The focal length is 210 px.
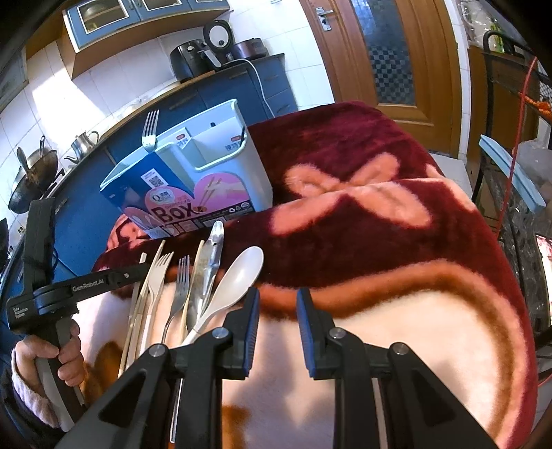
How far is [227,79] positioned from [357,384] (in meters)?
1.15

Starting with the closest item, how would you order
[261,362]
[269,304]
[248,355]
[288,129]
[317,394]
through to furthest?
[248,355] → [317,394] → [261,362] → [269,304] → [288,129]

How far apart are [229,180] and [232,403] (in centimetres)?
18.0

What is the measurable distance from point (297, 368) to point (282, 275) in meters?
0.07

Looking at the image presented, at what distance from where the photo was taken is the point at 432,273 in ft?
0.37

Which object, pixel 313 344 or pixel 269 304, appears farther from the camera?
pixel 269 304

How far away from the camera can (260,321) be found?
0.14m

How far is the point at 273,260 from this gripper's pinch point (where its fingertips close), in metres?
0.04

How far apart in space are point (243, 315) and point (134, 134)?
78.6 centimetres

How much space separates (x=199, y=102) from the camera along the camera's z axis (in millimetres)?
734

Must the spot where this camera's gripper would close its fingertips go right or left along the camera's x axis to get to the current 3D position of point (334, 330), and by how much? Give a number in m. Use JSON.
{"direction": "right", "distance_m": 0.022}

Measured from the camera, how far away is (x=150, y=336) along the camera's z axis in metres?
0.15

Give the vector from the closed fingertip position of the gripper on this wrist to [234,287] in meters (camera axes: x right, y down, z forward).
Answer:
(-0.032, -0.001, 0.023)

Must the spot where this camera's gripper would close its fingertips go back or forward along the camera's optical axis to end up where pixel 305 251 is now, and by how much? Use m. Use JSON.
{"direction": "forward", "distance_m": 0.033}

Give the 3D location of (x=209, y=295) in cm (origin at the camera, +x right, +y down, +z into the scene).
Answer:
(-5.5, 4.5, 16.2)

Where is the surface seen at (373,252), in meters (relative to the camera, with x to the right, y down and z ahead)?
(0.069, 0.009, 0.141)

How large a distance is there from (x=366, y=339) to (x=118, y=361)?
0.753 feet

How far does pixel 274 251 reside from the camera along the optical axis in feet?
0.57

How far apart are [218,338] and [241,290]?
2.98 inches

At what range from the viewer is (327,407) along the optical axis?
87mm

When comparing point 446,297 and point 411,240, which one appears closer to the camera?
point 446,297

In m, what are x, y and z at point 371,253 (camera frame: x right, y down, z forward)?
(0.068, 0.010, 0.140)

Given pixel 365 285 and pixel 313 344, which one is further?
pixel 365 285

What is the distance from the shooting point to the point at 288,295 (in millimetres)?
143

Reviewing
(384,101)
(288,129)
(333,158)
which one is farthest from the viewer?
(384,101)

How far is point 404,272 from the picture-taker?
0.12 m

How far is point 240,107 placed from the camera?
92.8cm
